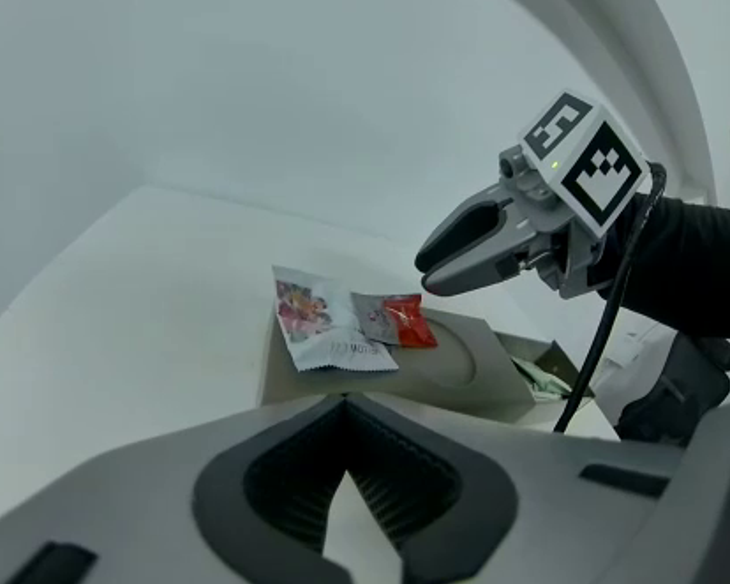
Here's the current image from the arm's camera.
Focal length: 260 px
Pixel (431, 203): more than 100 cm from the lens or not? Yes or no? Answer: No
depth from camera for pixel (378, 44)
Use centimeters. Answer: 33.5
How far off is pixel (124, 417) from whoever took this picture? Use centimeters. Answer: 13.9
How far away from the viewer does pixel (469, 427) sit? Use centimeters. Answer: 7.8
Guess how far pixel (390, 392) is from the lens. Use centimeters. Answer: 17.8
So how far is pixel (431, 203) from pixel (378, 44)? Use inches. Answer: 13.0
